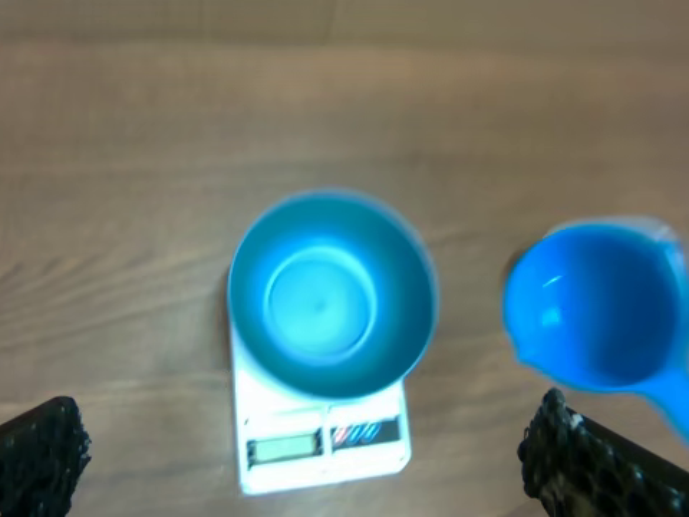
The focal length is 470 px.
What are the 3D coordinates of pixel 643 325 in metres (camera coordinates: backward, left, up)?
(-0.256, -0.158, -0.035)

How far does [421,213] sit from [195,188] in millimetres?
244

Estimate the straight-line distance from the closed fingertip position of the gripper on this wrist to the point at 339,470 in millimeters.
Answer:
352

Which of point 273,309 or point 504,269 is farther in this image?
point 504,269

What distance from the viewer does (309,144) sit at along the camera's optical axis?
515mm

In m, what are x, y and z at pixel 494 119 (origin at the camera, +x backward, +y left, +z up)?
(-0.590, -0.184, 0.172)

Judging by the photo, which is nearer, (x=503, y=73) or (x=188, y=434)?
(x=188, y=434)

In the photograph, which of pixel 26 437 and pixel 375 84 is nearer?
pixel 26 437

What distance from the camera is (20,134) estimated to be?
44.0cm

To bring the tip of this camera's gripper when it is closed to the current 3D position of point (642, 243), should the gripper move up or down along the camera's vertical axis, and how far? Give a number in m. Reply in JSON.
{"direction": "up", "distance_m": 0.042}

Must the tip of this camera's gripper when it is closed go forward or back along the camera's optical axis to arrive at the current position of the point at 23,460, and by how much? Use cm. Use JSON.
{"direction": "back", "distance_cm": 2.1}

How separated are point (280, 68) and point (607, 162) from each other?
0.429 meters

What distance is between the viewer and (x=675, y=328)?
0.243 meters

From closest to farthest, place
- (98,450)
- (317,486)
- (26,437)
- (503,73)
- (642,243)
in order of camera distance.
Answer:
(26,437)
(642,243)
(98,450)
(317,486)
(503,73)

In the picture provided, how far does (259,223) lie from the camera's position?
1.209 ft

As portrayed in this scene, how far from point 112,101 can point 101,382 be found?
0.288m

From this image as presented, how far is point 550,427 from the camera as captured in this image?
94mm

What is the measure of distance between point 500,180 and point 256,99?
29.9 centimetres

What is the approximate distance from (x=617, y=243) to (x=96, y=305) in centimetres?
40.8

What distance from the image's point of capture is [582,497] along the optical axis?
85 millimetres

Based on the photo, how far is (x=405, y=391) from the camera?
462 mm

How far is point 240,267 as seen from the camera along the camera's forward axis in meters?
0.369

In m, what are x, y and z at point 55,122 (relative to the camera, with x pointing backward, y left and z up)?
(-0.452, 0.294, 0.138)

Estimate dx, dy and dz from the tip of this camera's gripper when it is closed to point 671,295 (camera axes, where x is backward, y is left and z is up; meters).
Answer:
(-0.152, -0.174, 0.015)

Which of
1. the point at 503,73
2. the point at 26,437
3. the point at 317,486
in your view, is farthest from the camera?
the point at 503,73

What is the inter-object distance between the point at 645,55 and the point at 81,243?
0.783m

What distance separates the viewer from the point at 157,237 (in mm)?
445
